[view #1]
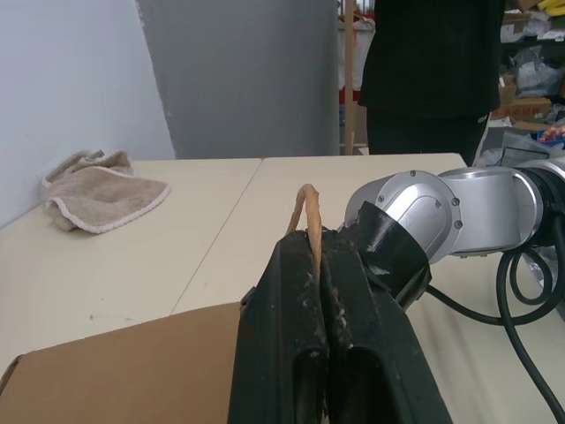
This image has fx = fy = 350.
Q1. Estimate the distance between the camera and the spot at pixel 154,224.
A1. 57.6 centimeters

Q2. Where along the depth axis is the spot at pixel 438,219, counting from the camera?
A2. 20.4 centimeters

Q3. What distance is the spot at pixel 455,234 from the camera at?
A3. 21.4 centimeters

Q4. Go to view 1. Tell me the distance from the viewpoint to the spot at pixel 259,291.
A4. 7.0 centimeters

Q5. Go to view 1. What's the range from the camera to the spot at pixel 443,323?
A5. 33.4 centimeters

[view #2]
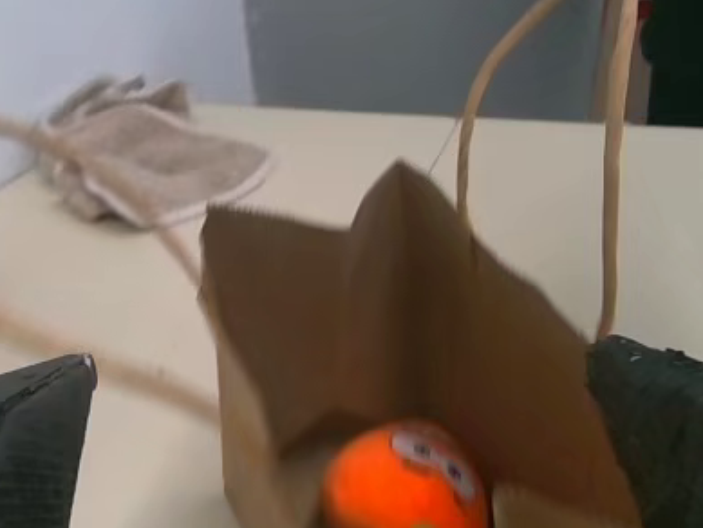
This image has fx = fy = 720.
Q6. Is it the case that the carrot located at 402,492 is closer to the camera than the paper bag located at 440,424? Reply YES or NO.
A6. YES

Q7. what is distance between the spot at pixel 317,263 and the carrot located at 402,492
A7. 9.6 centimeters

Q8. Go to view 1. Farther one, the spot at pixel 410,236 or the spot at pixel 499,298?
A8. the spot at pixel 499,298

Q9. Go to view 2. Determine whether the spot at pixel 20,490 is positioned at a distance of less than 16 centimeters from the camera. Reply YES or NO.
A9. YES

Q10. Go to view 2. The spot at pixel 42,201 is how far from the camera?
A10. 68.8 centimeters

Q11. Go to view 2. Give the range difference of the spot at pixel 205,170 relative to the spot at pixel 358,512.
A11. 41.9 centimeters

